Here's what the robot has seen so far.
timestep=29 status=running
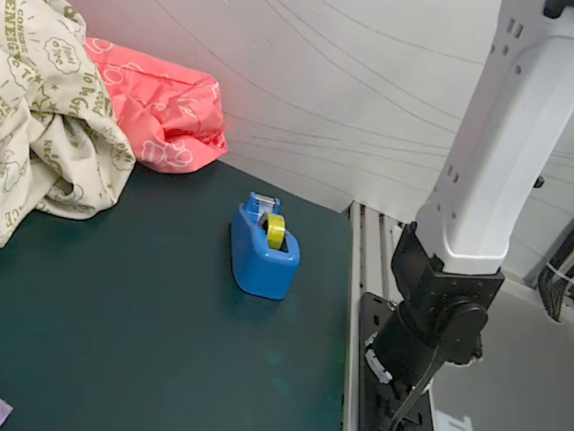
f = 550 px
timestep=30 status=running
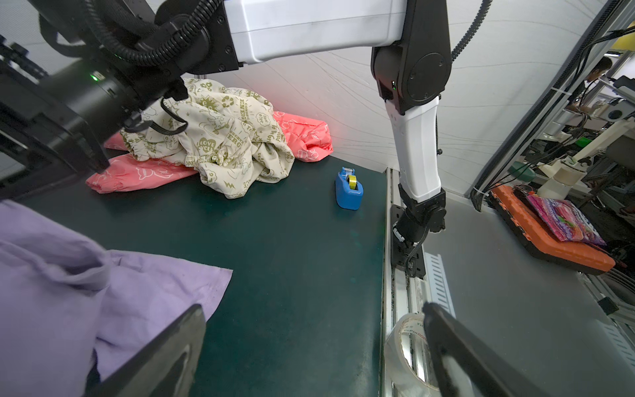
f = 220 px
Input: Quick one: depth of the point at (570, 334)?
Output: 0.455 metres
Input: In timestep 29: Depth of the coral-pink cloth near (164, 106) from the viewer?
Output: 0.712 metres
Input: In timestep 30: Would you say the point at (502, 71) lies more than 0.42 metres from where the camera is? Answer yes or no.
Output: yes
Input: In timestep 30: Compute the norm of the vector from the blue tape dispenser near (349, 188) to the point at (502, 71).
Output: 0.524 metres
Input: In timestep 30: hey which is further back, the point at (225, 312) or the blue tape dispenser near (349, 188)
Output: the blue tape dispenser near (349, 188)
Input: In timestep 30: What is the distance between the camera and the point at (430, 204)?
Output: 0.447 metres
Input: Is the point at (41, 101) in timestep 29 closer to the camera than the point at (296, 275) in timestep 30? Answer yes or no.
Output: no
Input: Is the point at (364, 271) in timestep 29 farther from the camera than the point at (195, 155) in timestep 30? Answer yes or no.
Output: yes
